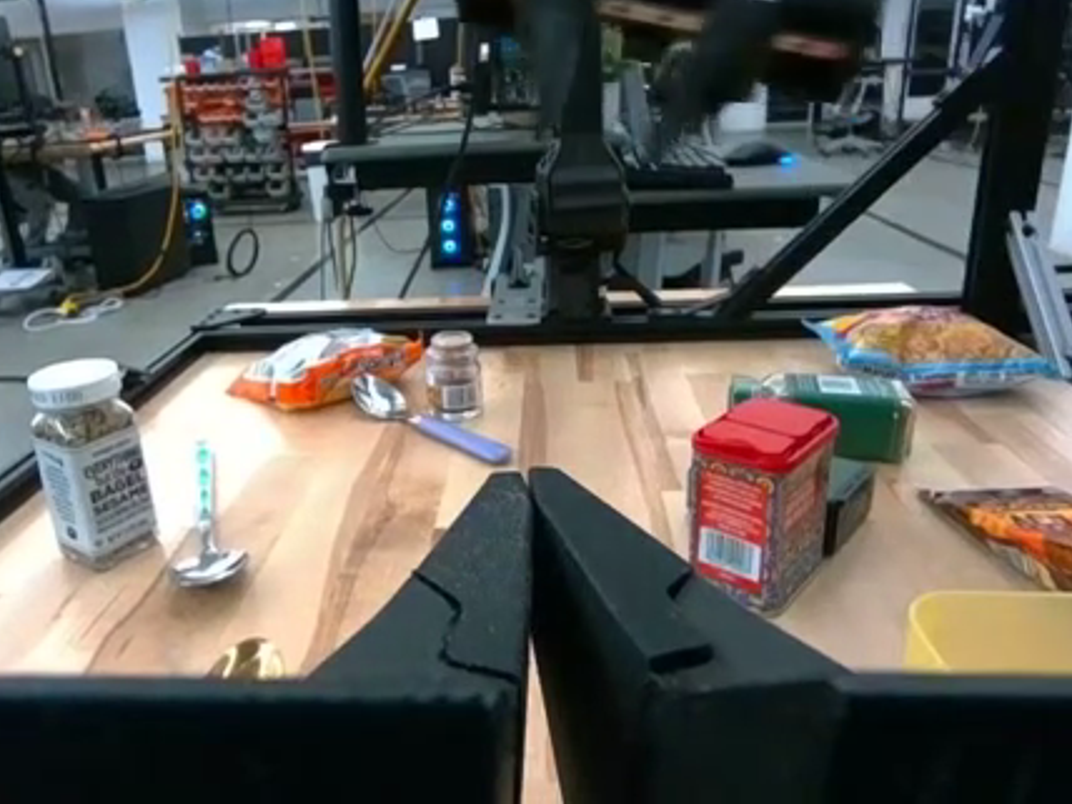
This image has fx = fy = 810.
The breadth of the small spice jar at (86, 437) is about five centimetres.
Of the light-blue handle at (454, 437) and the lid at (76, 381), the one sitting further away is the light-blue handle.
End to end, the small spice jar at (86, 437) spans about eleven centimetres.
